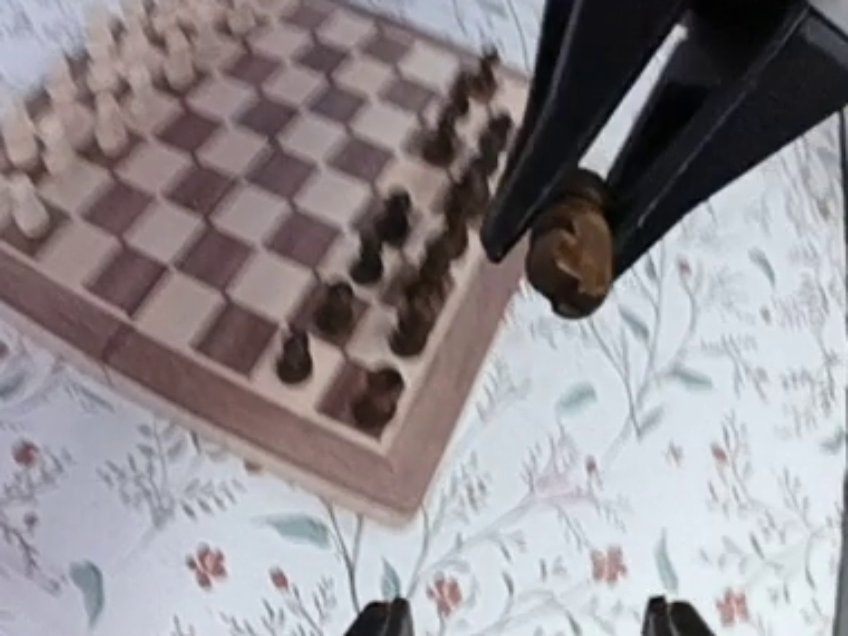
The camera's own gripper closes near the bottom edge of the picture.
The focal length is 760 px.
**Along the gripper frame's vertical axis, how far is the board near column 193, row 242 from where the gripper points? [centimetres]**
You'd move 5.0 centimetres down.

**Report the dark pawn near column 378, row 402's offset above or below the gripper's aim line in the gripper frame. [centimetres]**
Move 9.9 centimetres down.

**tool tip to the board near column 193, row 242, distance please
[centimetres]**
28.2 centimetres away.

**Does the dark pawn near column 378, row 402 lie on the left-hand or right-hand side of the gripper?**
Left, as far as I can tell.

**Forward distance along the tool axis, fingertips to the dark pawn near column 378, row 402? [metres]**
0.183 metres.

